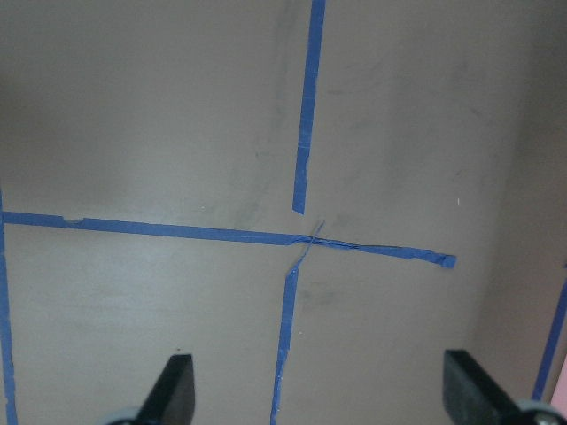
How much more depth does pixel column 267, row 400 have than pixel column 258, row 139?
Options: 0.6 inches | 1.1 inches | 2.3 inches
2.3 inches
7 inches — is pixel column 291, row 65 closer than that to the camera?
Options: Yes | No
No
Based on this photo, what's the distance between pixel column 299, row 42 and pixel column 534, row 68?
Options: 1.9 inches | 7.0 inches | 13.2 inches | 3.7 inches
7.0 inches
How far back from the lens is pixel column 534, row 68?
Options: 46.3 inches | 12.1 inches | 23.6 inches | 6.2 inches
12.1 inches
From the camera, how far is pixel column 168, row 110?
Options: 12.3 inches | 24.6 inches
12.3 inches
